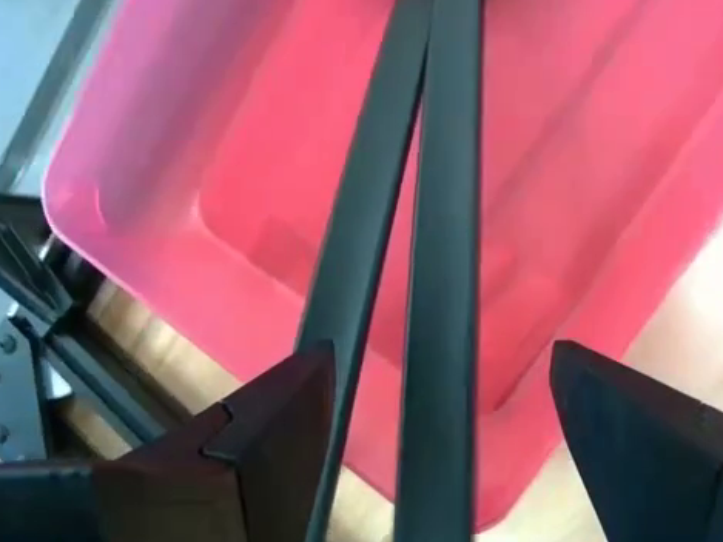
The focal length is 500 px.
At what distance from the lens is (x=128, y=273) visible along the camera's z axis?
0.181 meters

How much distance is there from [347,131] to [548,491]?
0.166 meters

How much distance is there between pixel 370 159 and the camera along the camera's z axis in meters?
0.148

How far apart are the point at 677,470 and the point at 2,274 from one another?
262 millimetres

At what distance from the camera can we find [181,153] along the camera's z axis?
0.230 metres

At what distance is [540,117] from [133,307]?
0.665ft

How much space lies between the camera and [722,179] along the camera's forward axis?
0.534 ft

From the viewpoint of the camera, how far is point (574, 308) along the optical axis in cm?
18.3

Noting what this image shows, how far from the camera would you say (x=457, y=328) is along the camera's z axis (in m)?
0.114

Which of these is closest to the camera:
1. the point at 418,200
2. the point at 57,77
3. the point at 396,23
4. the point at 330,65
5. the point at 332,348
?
the point at 332,348

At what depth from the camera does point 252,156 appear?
0.227 metres

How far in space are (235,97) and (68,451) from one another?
186mm

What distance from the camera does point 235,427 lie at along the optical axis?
0.224 ft

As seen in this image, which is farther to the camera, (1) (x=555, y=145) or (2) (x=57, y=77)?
(2) (x=57, y=77)

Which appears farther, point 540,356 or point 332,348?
point 540,356

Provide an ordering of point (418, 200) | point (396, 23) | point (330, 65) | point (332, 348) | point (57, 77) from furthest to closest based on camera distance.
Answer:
point (57, 77)
point (330, 65)
point (396, 23)
point (418, 200)
point (332, 348)

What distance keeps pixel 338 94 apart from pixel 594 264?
12.4cm

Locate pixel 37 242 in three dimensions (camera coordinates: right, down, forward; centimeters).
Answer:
(-15.4, -1.4, 24.8)

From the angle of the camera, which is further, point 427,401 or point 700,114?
point 700,114

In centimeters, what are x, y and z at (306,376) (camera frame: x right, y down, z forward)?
(-0.9, 1.8, 8.6)

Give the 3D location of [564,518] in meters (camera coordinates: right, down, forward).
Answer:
(0.079, 0.096, 0.186)

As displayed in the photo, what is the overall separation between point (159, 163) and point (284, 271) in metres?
0.073

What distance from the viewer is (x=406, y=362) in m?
0.116
